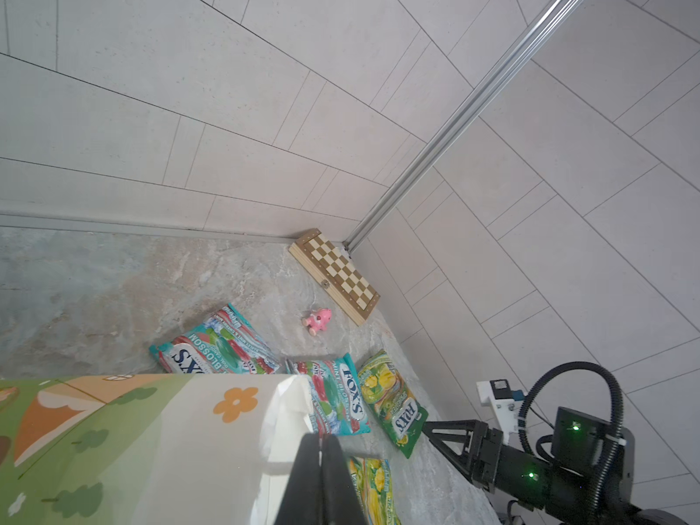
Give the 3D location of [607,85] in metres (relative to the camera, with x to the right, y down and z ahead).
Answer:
(0.452, -0.293, 0.603)

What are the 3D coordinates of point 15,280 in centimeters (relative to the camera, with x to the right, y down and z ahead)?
(-41.5, 1.9, 31.1)

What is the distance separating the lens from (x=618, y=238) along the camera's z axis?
23.06 inches

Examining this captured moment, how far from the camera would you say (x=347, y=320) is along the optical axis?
26.84 inches

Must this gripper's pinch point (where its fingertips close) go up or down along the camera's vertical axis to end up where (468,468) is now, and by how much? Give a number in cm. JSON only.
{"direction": "down", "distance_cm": 21.7}

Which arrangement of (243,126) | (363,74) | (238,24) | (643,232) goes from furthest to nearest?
1. (643,232)
2. (363,74)
3. (243,126)
4. (238,24)

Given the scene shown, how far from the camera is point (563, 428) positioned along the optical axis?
401mm

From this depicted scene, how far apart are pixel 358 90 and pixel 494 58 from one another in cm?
33.3

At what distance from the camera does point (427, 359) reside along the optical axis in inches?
31.21

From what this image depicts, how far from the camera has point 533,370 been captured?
2.148ft

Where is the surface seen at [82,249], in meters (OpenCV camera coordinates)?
(-0.394, -0.019, 0.385)

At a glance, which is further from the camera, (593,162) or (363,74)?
(593,162)

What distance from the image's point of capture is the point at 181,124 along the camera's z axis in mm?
416

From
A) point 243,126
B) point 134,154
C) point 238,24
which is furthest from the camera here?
point 243,126

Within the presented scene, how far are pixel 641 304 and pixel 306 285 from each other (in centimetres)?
60.9

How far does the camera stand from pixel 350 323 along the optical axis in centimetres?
68.2

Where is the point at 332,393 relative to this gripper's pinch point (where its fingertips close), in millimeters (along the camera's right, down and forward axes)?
(-21, 154, 398)

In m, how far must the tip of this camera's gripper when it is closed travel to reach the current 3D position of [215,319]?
0.41

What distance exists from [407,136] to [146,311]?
0.64m

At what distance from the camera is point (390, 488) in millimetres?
469

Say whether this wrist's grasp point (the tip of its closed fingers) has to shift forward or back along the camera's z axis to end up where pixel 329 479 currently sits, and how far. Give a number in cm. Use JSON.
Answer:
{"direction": "back", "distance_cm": 2.2}

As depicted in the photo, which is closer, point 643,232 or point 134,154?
point 134,154

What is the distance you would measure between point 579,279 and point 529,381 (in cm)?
21.7

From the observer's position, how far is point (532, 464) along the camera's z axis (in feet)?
1.32

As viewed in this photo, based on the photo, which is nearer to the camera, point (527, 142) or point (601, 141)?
point (601, 141)

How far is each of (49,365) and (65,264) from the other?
13.9 cm

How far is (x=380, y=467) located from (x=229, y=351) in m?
0.31
